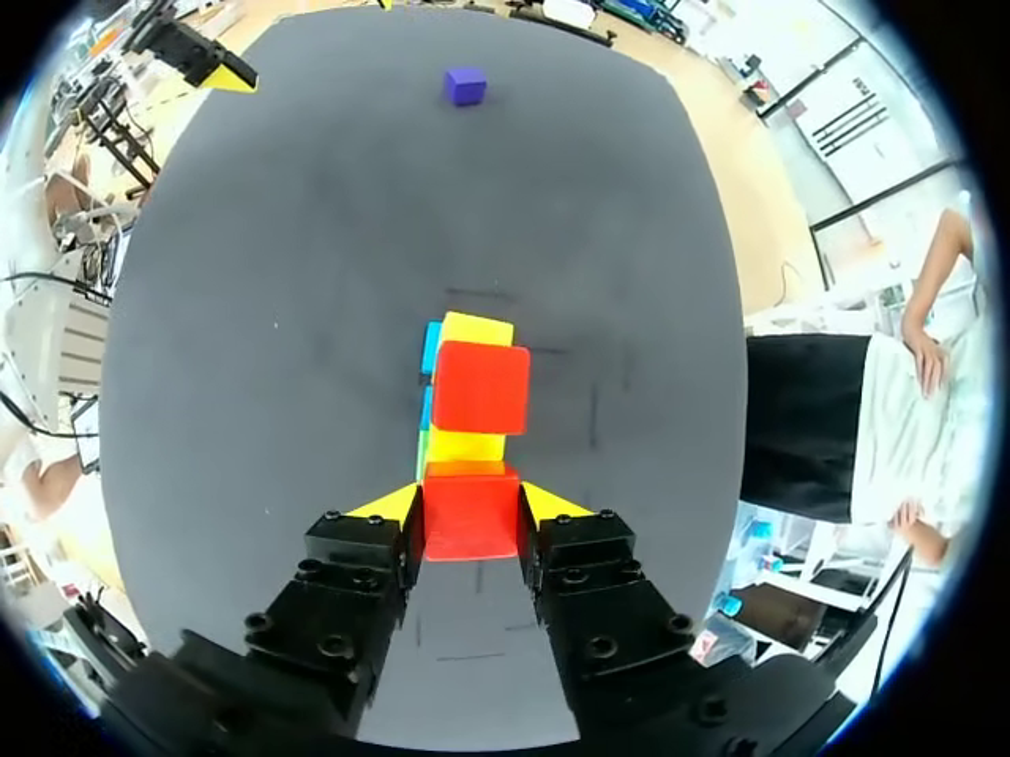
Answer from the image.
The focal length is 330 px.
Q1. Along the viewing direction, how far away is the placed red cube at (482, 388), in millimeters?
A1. Approx. 109 millimeters.

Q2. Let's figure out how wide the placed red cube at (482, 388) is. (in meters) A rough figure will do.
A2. Approx. 0.03 meters.

